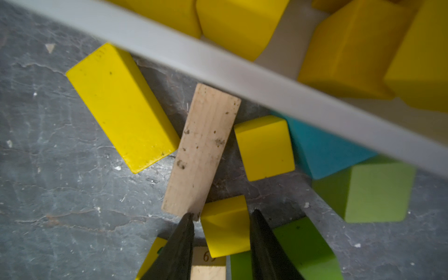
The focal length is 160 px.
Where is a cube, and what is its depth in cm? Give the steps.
Location: (366, 193)
Opposite edges: (363, 161), (365, 222)
Apparent span = √((365 − 363)² + (222 − 161)²) = 61 px
True span ≈ 3.1 cm
Depth = focal length × true span / apparent span = 160 × 3.1 / 61 = 8.1 cm
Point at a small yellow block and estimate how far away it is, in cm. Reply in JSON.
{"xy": [224, 217], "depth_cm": 9.6}
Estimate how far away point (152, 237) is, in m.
0.12
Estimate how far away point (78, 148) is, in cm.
10.4
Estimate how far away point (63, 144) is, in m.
0.10
